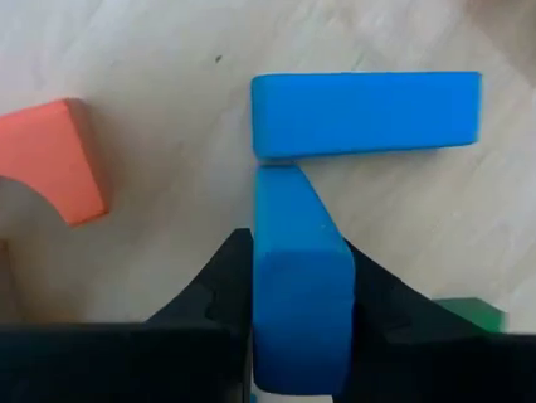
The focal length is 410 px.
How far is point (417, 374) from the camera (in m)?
0.049
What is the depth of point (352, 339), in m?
0.068
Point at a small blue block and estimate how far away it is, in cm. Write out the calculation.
Pixel: (349, 112)
Edge pixels: (365, 74), (367, 152)
Span in the image = √((367 − 365)² + (152 − 74)²) = 78 px
True span ≈ 2.3 cm
Depth = focal length × true span ÷ span in the image = 410 × 2.3 ÷ 78 = 12.1 cm
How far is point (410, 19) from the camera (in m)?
0.139
